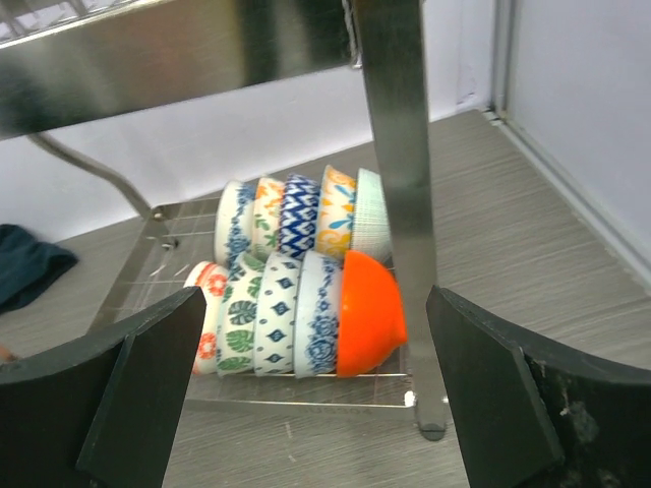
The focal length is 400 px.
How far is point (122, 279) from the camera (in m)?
0.608
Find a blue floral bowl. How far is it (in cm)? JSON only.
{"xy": [319, 287], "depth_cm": 32.2}
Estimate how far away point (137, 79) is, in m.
0.131
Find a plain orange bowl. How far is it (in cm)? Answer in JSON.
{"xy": [371, 320], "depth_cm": 31.4}
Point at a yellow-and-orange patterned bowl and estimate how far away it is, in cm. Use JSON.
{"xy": [338, 187], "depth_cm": 39.9}
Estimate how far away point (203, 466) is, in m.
0.390
